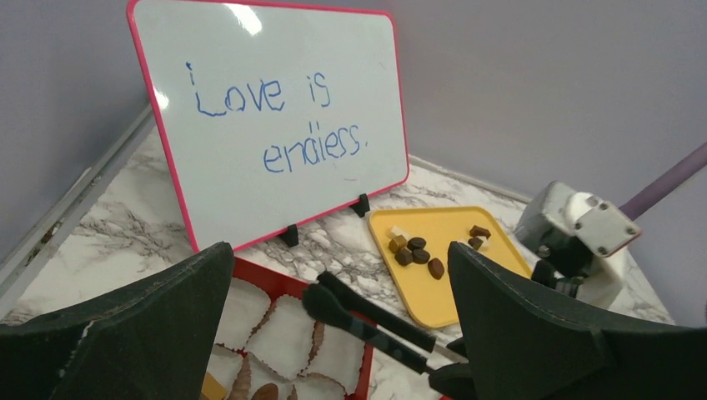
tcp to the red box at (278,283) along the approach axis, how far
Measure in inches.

The red box at (278,283): 4.9 in.

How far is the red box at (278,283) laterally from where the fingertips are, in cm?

About 8.5 cm to the left, I think.

